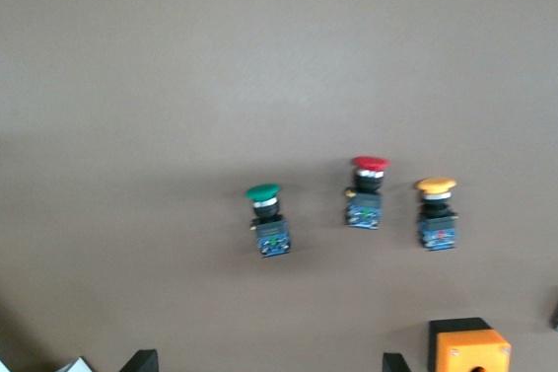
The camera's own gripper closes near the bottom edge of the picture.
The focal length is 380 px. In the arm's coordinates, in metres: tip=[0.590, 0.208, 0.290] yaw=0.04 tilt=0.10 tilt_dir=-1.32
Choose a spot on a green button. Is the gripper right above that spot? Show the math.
Green button: at (267, 223)
Going straight down, the gripper lands at: (281, 223)
Error right in the image ≈ -0.016 m
Error up in the image ≈ 0.001 m
Image right, in the arm's axes = (cos(yaw), sin(yaw)) = (cos(0.04), sin(0.04)) = (0.999, 0.040)
Image up, in the arm's axes = (-sin(yaw), cos(yaw)) = (-0.040, 0.999)
Move = error right × image right + error up × image up = -0.016 × (0.999, 0.040) + 0.001 × (-0.040, 0.999) = (-0.016, 0.000) m
Target = tip + move = (0.590, 0.208) + (-0.016, 0.000) = (0.574, 0.208) m
Distance to move = √((-0.016)² + 0.000²) = 0.016 m
Lined up (within 0.02 m)? 0.016 < 0.02, so yes
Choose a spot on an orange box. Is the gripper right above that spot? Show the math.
Orange box: at (469, 358)
Going straight down, the gripper lands at: (281, 223)
Error right in the image ≈ 0.215 m
Error up in the image ≈ -0.158 m
Image right, in the arm's axes = (cos(yaw), sin(yaw)) = (cos(0.04), sin(0.04)) = (0.999, 0.040)
Image up, in the arm's axes = (-sin(yaw), cos(yaw)) = (-0.040, 0.999)
Move = error right × image right + error up × image up = 0.215 × (0.999, 0.040) + (-0.158) × (-0.040, 0.999) = (0.221, -0.149) m
Target = tip + move = (0.590, 0.208) + (0.221, -0.149) = (0.811, 0.059) m
Distance to move = √(0.221² + (-0.149)²) = 0.267 m
Lined up (within 0.02 m)? 0.267 ≥ 0.02, so no
